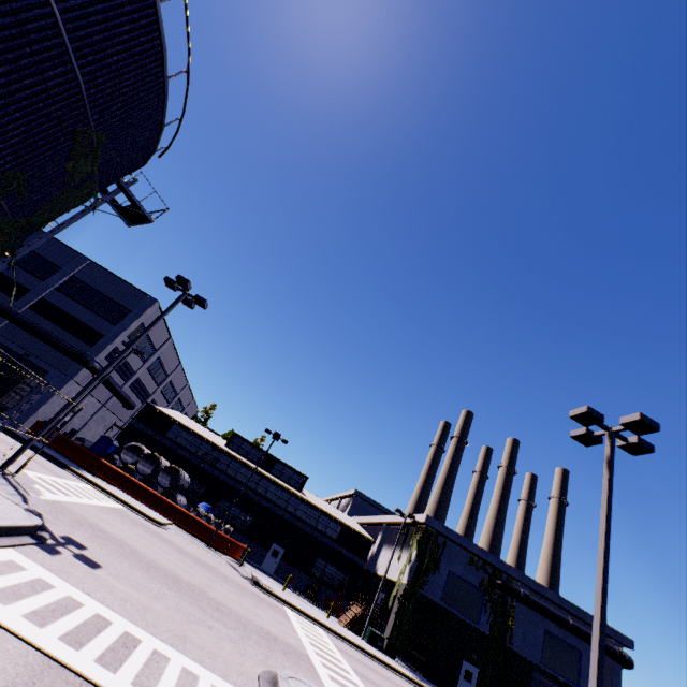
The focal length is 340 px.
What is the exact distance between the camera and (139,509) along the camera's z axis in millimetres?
23047

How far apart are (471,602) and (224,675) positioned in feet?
100

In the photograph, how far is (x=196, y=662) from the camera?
301 inches

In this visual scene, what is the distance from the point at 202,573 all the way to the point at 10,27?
67.4ft

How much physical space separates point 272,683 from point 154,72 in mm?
17856

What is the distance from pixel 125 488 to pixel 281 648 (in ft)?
69.8

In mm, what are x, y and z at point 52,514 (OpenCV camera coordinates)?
(-10002, 5876, 11789)

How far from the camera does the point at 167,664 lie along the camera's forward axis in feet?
22.4

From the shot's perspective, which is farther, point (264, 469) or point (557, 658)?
point (264, 469)

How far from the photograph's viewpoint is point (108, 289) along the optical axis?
33906 millimetres

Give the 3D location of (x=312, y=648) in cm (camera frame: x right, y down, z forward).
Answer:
(-139, 1383, 1555)

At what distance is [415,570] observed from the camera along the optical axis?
29688 mm

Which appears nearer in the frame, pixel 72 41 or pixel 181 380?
pixel 72 41

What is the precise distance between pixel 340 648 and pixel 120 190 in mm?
26583

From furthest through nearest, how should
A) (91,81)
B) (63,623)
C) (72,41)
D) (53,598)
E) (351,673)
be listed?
(351,673)
(91,81)
(72,41)
(53,598)
(63,623)

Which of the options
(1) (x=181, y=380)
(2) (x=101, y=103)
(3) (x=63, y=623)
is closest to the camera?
(3) (x=63, y=623)

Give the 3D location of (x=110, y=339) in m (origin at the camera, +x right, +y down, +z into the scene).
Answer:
(-21.47, -0.35, 31.59)

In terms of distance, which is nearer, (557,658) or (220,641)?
(220,641)

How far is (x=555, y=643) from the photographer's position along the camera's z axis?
100 feet

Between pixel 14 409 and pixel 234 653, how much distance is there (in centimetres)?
2960

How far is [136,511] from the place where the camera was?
22969mm

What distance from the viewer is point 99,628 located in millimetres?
6633

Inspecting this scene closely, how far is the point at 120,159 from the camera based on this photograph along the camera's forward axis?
12.5 metres
